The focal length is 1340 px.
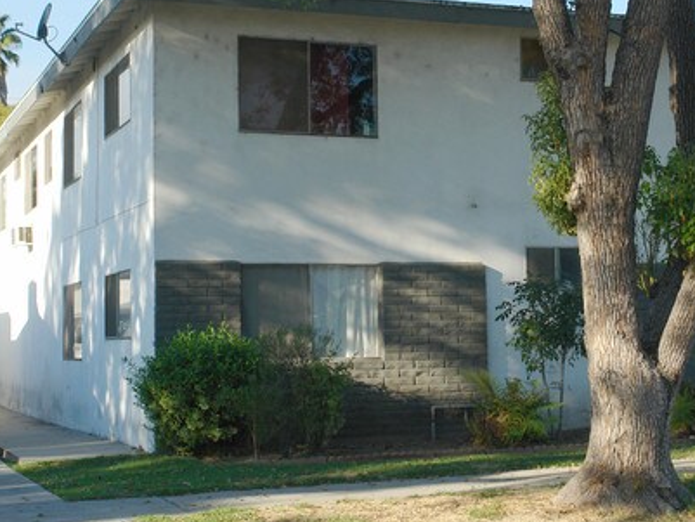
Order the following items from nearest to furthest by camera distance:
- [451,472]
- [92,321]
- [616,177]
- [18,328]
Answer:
[616,177]
[451,472]
[92,321]
[18,328]

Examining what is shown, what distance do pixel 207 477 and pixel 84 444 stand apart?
505 cm

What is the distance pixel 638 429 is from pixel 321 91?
8.57 meters

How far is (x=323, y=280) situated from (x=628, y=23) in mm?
7563

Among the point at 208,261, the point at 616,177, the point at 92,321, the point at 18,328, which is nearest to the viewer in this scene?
the point at 616,177

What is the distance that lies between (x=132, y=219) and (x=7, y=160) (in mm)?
12487

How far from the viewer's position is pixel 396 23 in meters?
18.1

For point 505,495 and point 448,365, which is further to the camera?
point 448,365

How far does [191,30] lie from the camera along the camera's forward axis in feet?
56.3

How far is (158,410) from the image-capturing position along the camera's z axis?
1597 cm

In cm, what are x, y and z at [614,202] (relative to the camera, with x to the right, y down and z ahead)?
(212, -47, 1058)

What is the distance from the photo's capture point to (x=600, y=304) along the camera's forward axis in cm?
1058

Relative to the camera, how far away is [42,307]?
24.8m

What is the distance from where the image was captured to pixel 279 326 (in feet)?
57.0

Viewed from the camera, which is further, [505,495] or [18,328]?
[18,328]

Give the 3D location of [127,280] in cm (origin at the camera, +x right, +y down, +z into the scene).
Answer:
(-299, 26, 1851)

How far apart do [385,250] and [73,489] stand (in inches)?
237

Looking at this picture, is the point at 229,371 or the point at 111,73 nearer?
the point at 229,371

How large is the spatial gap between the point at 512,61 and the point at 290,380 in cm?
580

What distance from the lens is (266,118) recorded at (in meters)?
17.6

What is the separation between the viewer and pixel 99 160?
19.9m

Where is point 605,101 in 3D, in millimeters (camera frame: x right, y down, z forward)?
(2102, -1297, 10821)

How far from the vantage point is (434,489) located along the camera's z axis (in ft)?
41.7
